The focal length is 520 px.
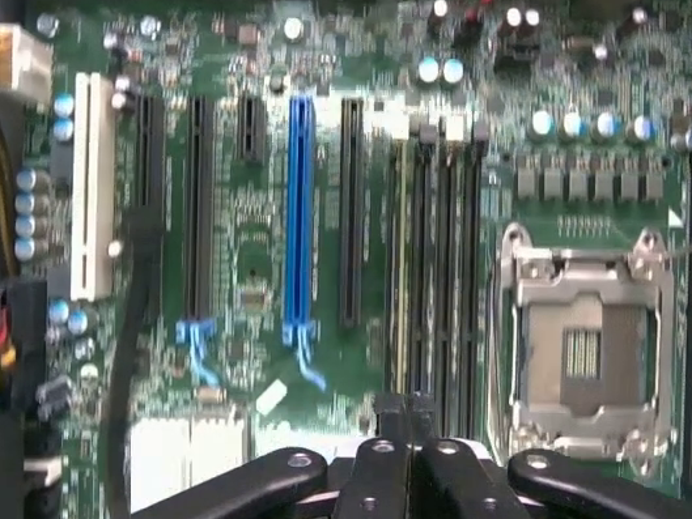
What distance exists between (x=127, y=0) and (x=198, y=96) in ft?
0.177

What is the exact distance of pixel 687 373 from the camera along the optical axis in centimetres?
20.6

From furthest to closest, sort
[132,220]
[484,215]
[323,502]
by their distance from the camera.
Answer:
[484,215], [132,220], [323,502]

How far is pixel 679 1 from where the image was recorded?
0.205 meters

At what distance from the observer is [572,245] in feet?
0.679

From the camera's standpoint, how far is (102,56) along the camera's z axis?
0.702 feet

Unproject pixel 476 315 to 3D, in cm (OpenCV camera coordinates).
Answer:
(5.3, 2.3, 20.8)

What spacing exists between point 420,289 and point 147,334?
0.113 m

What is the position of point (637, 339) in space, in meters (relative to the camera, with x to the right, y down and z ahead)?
(0.119, 0.033, 0.204)

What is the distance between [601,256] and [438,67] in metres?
0.101

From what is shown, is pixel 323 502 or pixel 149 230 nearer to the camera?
pixel 323 502

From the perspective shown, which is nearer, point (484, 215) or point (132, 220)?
point (132, 220)

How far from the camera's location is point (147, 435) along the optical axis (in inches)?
8.22

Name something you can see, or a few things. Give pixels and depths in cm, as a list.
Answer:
- motherboard [255,262]: 21.3 cm

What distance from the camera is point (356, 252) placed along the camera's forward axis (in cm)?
20.8

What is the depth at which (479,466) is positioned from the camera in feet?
0.331

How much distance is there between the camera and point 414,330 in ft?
0.683

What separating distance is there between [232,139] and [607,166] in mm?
155
